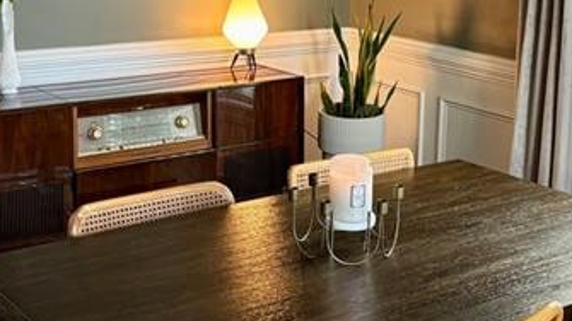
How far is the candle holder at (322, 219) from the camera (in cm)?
220.9
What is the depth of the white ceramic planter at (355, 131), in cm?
387.1
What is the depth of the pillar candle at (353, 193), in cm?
216.8
